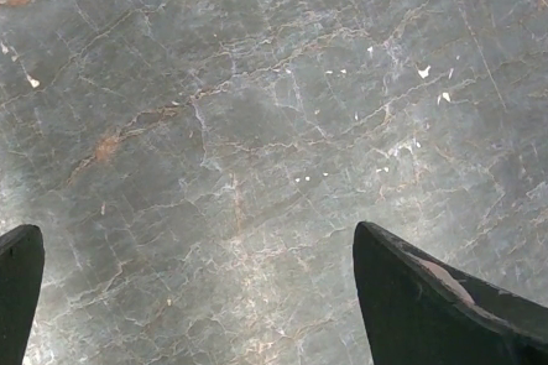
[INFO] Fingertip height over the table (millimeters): 185
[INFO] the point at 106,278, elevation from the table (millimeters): 0
